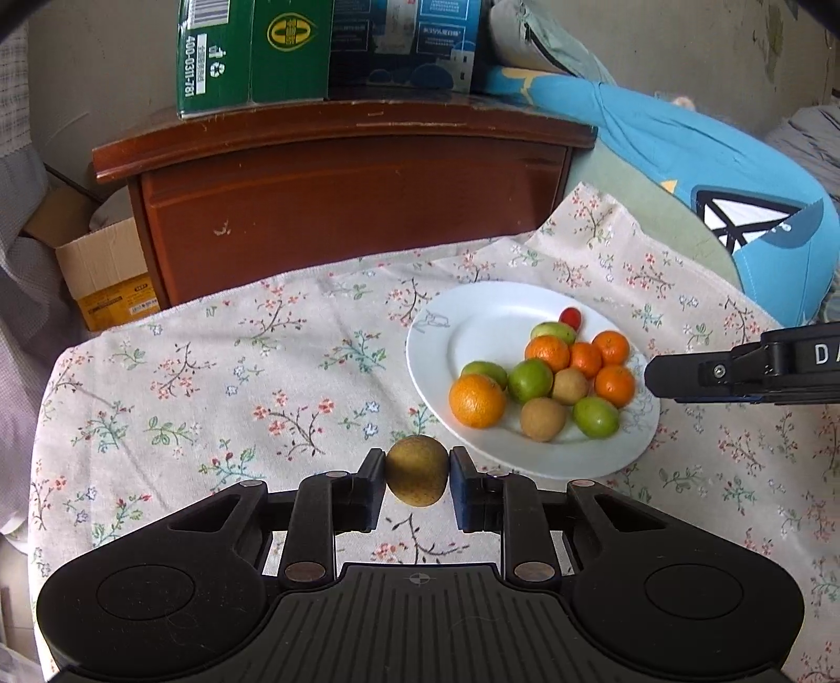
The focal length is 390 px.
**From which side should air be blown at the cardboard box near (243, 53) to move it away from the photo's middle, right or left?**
right

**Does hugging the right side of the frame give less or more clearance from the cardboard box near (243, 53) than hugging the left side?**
more

